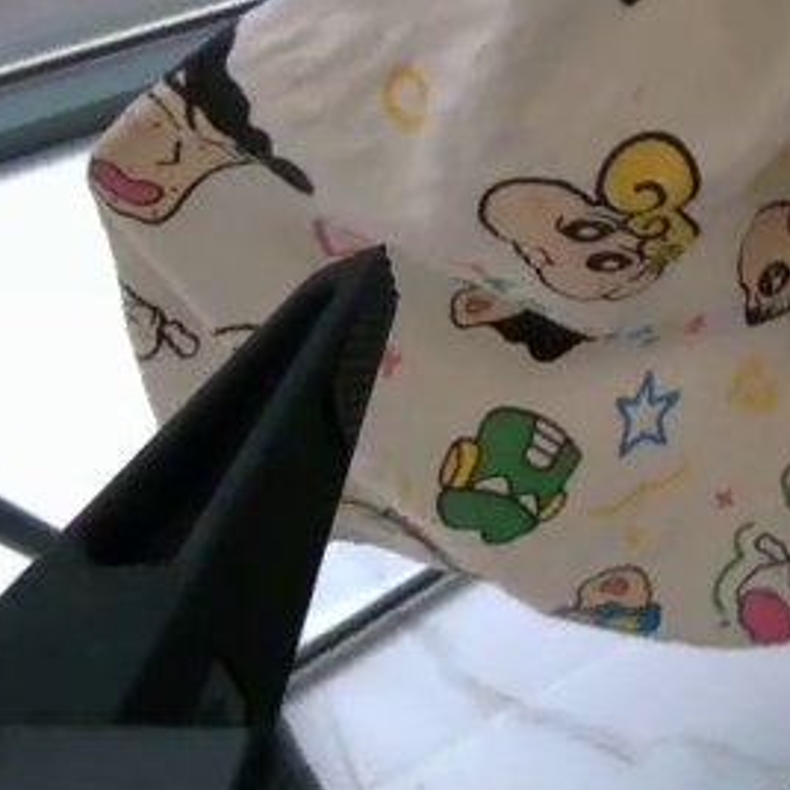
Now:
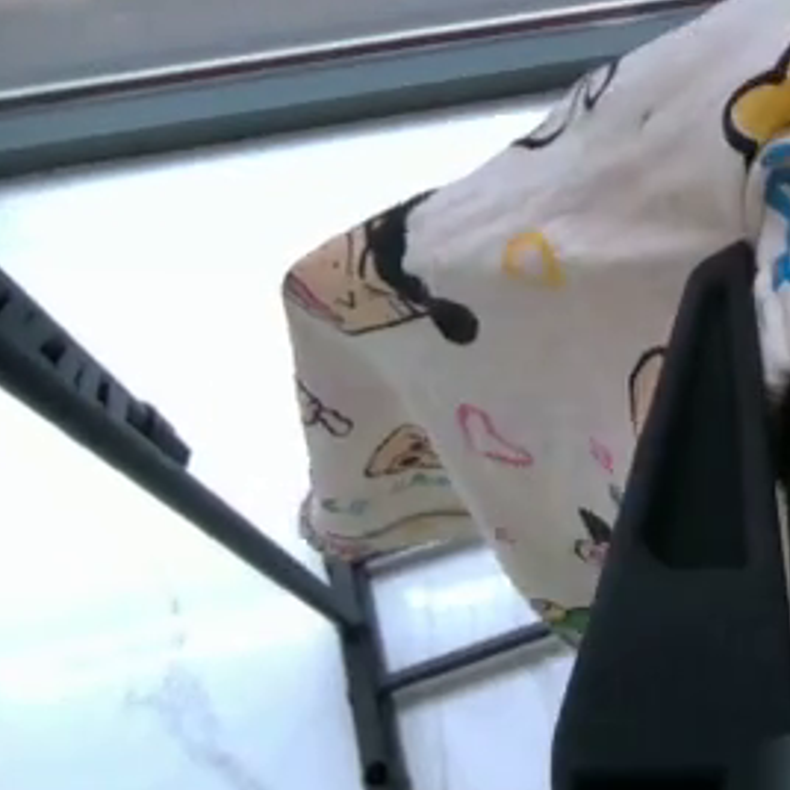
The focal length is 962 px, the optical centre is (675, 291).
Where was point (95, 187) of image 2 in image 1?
out of view
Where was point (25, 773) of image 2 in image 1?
out of view
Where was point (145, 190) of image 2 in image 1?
out of view
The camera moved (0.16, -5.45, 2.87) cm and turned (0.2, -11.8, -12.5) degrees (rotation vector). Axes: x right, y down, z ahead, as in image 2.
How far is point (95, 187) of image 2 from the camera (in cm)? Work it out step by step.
In image 1: out of view, so can't triangulate
Depth ~ 114.7 cm
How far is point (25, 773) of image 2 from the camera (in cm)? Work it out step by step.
In image 1: out of view, so can't triangulate
Depth ~ 84.1 cm
